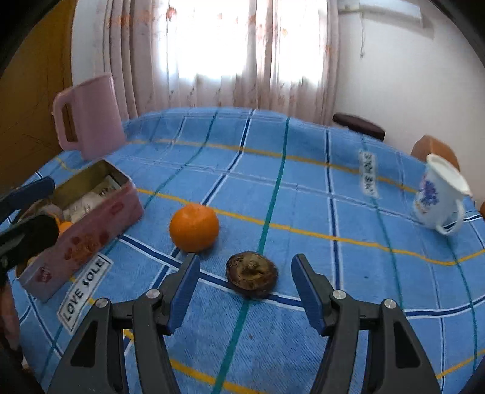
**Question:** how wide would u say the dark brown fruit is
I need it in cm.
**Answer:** 4.2

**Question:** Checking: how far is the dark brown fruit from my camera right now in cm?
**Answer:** 13.1

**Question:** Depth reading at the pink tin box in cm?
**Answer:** 14.6

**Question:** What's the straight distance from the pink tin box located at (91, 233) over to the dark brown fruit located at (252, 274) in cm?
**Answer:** 17.0

